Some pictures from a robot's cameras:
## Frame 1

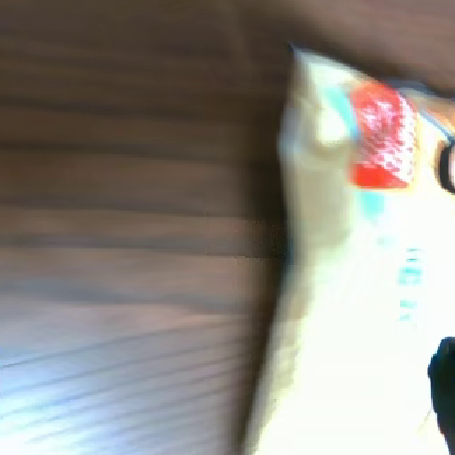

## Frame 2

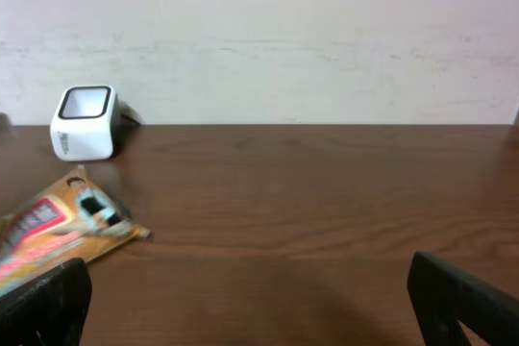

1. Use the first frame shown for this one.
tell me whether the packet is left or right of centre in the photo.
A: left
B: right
B: right
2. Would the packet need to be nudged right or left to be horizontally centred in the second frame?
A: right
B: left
A: right
